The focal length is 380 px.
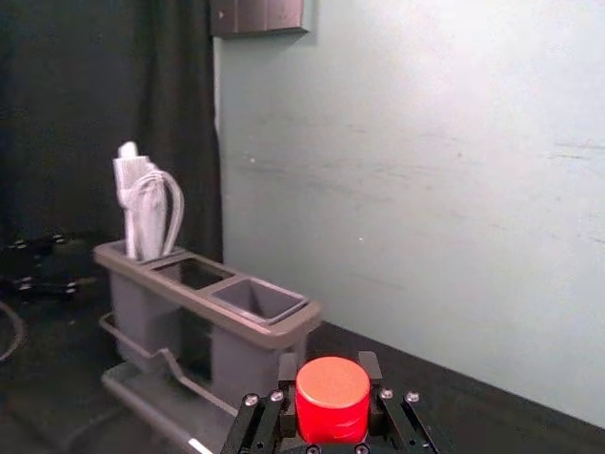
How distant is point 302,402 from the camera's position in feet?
0.393

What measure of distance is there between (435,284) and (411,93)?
38.3 centimetres

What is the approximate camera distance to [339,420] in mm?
115

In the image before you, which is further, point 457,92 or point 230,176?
point 230,176

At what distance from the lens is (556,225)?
0.630 m

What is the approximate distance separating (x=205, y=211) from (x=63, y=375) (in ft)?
2.145

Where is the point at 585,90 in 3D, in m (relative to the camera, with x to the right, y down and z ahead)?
(0.431, -0.209, 0.567)

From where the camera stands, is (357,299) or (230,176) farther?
(230,176)

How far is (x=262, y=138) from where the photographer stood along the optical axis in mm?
919

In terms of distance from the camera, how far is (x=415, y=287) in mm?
799

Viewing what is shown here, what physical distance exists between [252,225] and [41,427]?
692mm

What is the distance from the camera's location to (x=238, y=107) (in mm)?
933

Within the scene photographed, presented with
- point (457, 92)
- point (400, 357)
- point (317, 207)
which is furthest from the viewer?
point (317, 207)

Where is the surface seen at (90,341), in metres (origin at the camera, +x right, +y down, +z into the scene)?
(-0.271, 0.147, 0.476)

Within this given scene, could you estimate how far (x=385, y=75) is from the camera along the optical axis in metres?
0.721

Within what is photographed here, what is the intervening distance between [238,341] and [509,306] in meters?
0.616

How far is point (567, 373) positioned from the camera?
2.226 ft

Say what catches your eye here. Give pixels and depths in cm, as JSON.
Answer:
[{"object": "red cap", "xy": [332, 403], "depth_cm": 11.5}, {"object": "dark curtain", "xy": [94, 84], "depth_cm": 78.6}]
